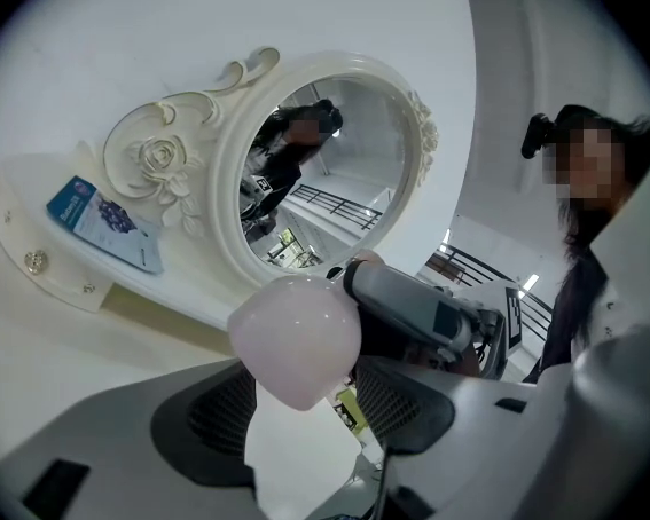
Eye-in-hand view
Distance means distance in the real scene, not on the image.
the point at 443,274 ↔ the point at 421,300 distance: 3693mm
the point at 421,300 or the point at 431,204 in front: The point at 421,300
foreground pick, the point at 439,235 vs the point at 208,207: The point at 208,207
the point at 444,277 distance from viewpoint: 2869mm
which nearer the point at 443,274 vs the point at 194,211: The point at 194,211
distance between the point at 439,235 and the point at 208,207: 1285mm
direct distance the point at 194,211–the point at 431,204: 848mm
